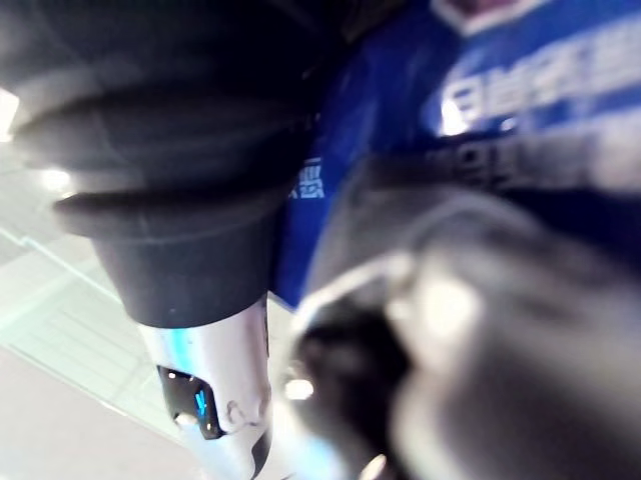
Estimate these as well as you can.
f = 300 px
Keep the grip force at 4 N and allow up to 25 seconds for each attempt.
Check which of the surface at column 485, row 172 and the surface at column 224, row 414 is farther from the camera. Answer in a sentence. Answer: It would be the surface at column 224, row 414.
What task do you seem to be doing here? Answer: Possibly handling a printed package
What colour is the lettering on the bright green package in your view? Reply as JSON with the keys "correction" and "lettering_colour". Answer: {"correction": "The package is blue, not green", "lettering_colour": "white"}
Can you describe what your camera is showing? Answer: A close, blurry view shows a shiny blue package with white lettering beside a dark ridged object with a silver end, with a blurred grey object in front and a pale background.
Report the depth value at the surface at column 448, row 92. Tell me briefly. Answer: 3.0 inches, roughly.
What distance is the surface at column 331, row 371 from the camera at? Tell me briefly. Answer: About 3.1 inches from the camera.
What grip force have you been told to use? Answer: 4 N
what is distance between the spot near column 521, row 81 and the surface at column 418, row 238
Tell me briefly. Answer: Approximately 1.7 inches.
